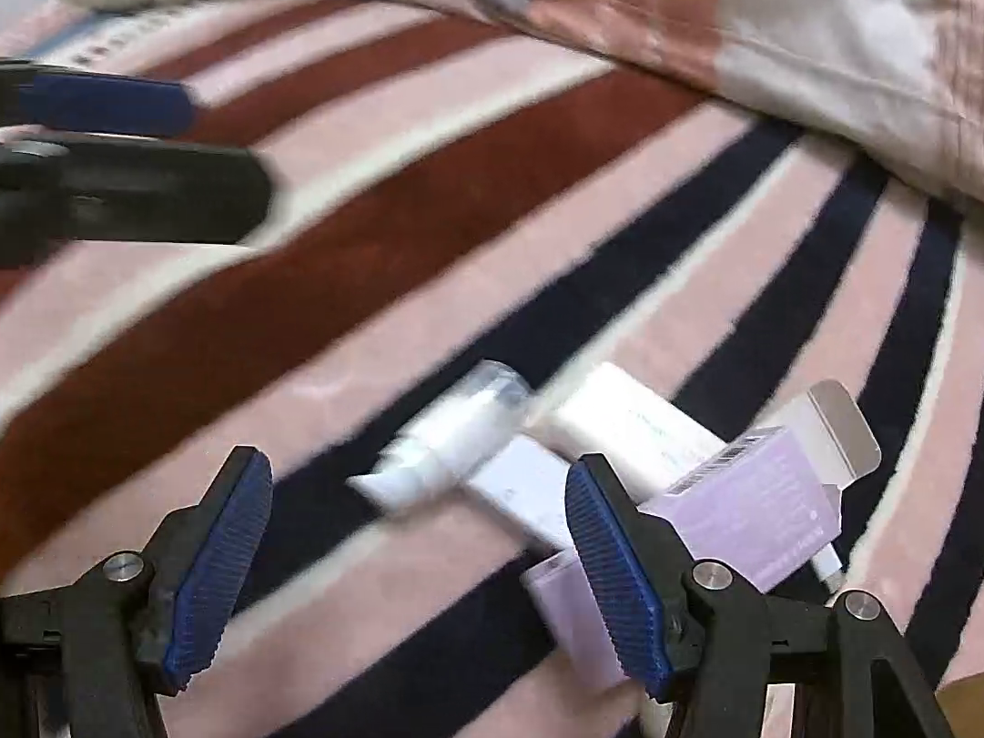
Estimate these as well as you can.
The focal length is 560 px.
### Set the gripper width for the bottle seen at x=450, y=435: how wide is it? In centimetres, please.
Around 2.8 cm

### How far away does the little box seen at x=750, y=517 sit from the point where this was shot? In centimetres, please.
Around 12.2 cm

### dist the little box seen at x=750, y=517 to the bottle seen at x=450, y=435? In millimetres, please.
Around 96 mm

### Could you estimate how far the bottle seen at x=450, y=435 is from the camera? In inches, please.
Around 7.0 in

